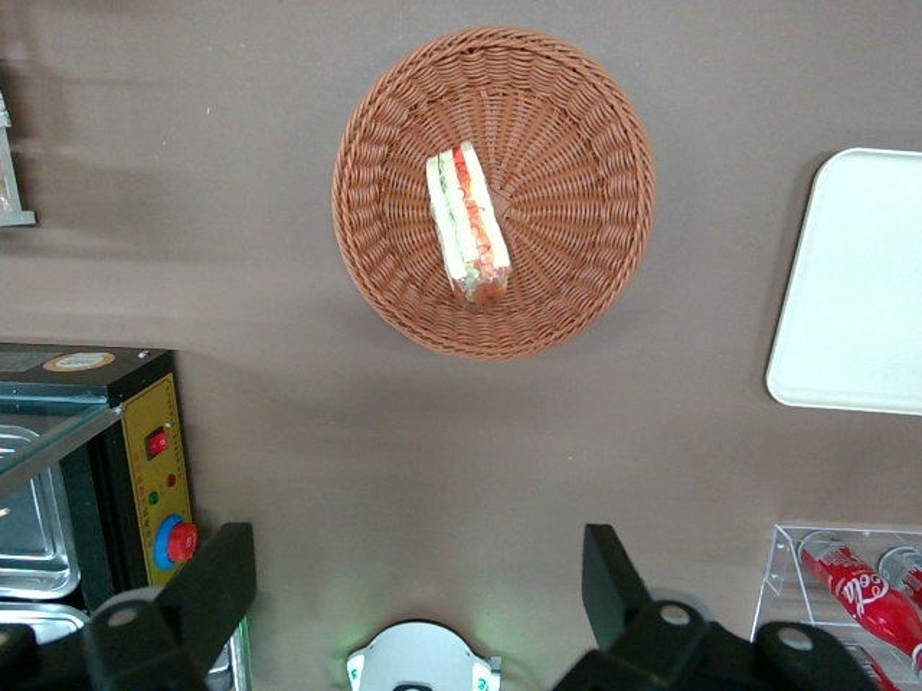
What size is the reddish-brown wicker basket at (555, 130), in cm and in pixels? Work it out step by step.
Physical span ≈ 29.2 cm
Opposite edges: (493, 28), (493, 359)
Apparent span = 359 - 28 = 331 px
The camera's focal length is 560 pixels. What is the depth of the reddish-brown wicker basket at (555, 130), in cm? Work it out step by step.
Depth = focal length · physical span / apparent span = 560 · 29.2 / 331 = 49.4 cm
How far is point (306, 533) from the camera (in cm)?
68.3
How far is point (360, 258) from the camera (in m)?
0.53
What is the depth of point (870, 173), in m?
0.54
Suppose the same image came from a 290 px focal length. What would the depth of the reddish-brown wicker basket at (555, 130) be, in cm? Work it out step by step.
Depth = focal length · physical span / apparent span = 290 · 29.2 / 331 = 25.6 cm
